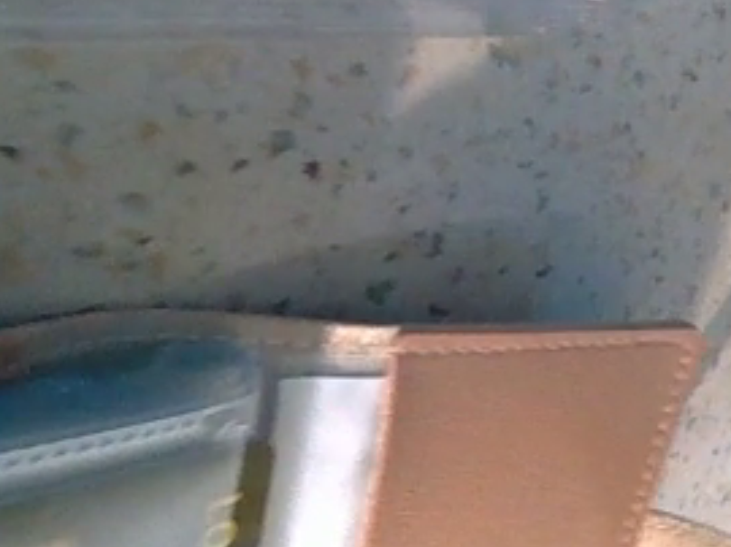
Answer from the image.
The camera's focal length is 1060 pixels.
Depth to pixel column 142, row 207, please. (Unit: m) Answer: Approximately 0.110 m
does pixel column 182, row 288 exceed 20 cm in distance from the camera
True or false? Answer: False
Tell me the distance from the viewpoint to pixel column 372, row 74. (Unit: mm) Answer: Approximately 122 mm
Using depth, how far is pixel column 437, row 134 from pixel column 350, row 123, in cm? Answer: Approximately 1.4 cm
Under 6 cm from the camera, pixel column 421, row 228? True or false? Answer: False
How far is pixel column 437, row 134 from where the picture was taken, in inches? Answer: Approximately 5.2 in
